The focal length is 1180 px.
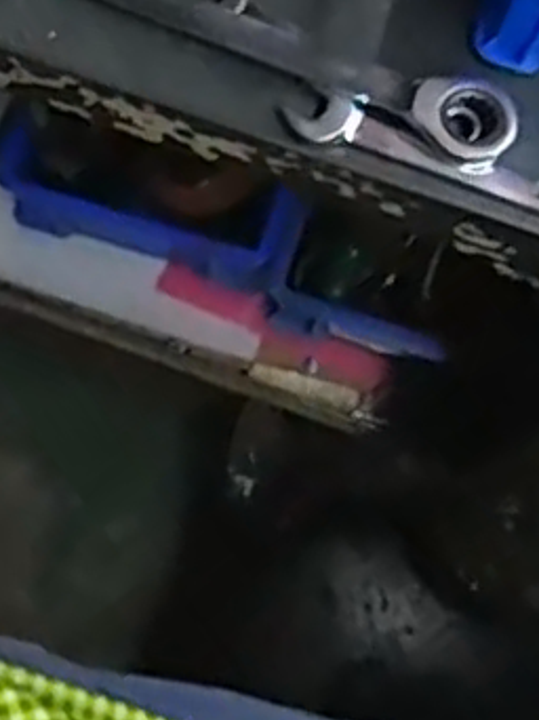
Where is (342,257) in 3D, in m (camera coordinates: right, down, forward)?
(0.050, -0.071, 0.824)

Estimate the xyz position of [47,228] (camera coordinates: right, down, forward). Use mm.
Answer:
(-167, -99, 878)

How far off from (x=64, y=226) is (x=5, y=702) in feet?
1.48

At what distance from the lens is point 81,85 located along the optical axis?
18.58 inches

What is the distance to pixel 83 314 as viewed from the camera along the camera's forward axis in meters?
0.87

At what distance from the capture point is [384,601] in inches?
47.71

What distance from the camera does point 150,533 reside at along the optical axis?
1.17 m

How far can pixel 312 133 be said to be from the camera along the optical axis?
470 mm

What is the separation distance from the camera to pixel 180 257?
2.888 ft

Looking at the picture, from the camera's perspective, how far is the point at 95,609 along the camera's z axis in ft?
3.85

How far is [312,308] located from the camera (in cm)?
81.7

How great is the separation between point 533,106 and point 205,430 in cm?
70.1

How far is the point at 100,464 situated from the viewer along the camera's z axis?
1172mm

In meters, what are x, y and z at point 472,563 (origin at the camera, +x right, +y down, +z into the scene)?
(0.176, 0.174, 1.084)

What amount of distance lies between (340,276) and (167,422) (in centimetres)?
38.0

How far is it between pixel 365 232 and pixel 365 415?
0.14m
